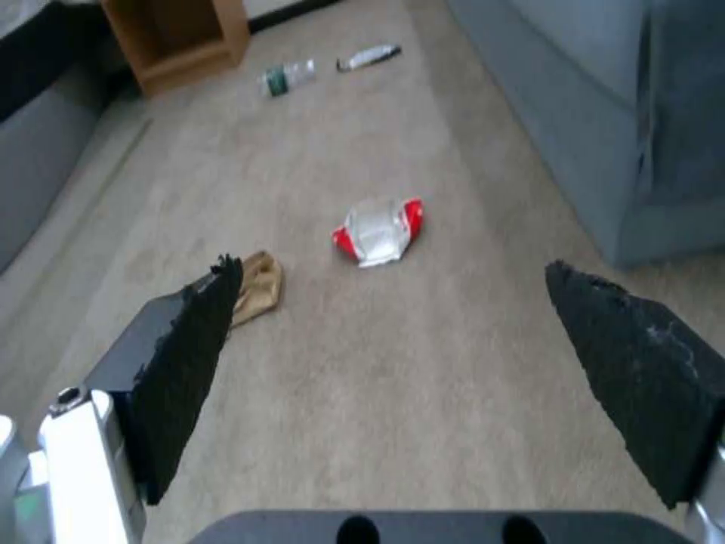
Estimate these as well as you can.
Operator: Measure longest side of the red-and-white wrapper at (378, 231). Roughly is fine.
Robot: Roughly 15 centimetres at its longest.
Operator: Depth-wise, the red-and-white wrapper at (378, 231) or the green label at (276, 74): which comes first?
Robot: The red-and-white wrapper, I think.
